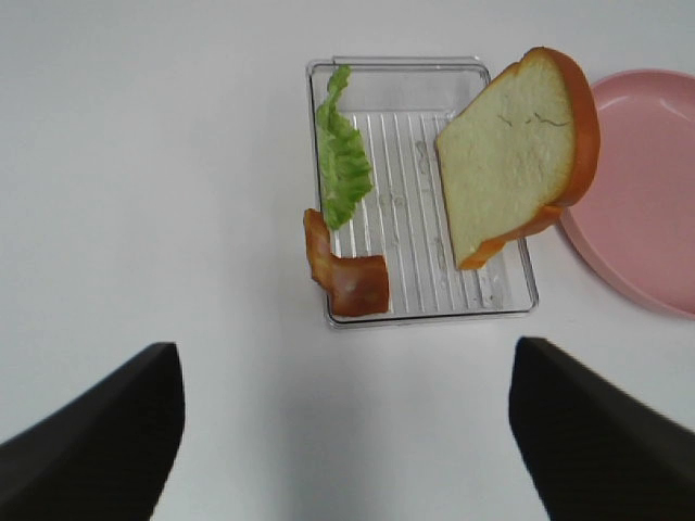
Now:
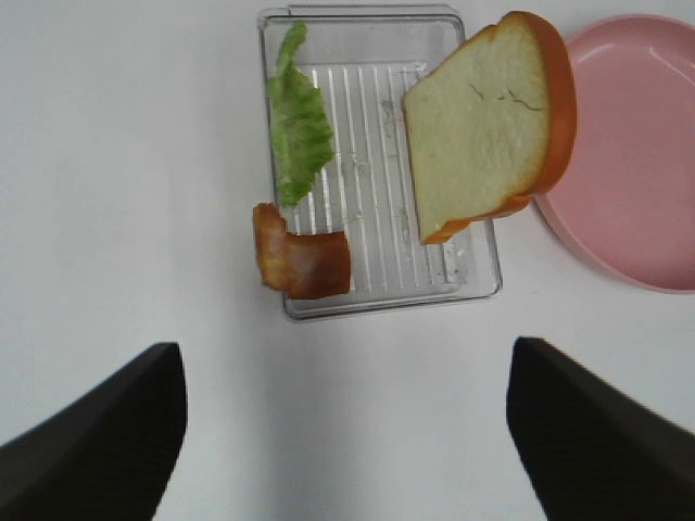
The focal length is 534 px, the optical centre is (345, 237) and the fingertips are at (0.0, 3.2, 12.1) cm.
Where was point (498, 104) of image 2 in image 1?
[526, 127]
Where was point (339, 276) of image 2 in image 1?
[378, 295]
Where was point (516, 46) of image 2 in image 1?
[539, 75]
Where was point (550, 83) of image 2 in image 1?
[572, 100]
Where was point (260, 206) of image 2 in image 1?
[310, 210]
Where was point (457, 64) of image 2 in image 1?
[485, 100]
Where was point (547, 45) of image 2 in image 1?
[567, 70]
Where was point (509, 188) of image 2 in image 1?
[541, 198]
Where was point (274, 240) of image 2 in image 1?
[321, 244]
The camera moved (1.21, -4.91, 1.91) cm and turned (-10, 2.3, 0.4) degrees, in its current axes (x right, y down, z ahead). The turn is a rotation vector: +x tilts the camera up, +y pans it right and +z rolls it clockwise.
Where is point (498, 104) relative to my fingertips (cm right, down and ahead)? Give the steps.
In image 1: (526, 127)
Lens distortion: small
With the camera's turn undone = (526, 127) rotated by (10, -2.3, -0.4) degrees = (510, 26)
Parallax in y = 26 - 104 = -78 px
Pixels from centre = 26 - 237 = -211 px
Depth = (focal length * move down - pixels from centre * move ahead) / parallax = (534 * (-4.91) - (-211) * 1.91) / (-78) = (-2621.94 - (-403.01)) / (-78) = -2218.93 / (-78) = 28.4 cm
Right of the camera = (x - centre x) * depth / focal length = (498 - 345) * 28.4 / 534 = 8.1 cm
Down from the camera = (y - centre y) * depth / focal length = (104 - 237) * 28.4 / 534 = -7.1 cm
From the fingertips = (right, down, depth) - fingertips = (8.1, -7.1, 28.4) - (0.0, 3.2, 12.1) = (8.1, -10.3, 16.3) cm
Between the fingers? no
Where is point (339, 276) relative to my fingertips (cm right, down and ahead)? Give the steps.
In image 1: (378, 295)
Lens distortion: small
With the camera's turn undone = (378, 295) rotated by (10, -2.3, -0.4) degrees = (356, 201)
Parallax in y = 201 - 276 = -75 px
Pixels from centre = 201 - 237 = -36 px
Depth = (focal length * move down - pixels from centre * move ahead) / parallax = (534 * (-4.91) - (-36) * 1.91) / (-75) = (-2621.94 - (-68.76)) / (-75) = -2553.18 / (-75) = 34.0 cm
Right of the camera = (x - centre x) * depth / focal length = (339 - 345) * 34.0 / 534 = -0.4 cm
Down from the camera = (y - centre y) * depth / focal length = (276 - 237) * 34.0 / 534 = 2.5 cm
From the fingertips = (right, down, depth) - fingertips = (-0.4, 2.5, 34.0) - (0.0, 3.2, 12.1) = (-0.4, -0.7, 21.9) cm
Between the fingers? no
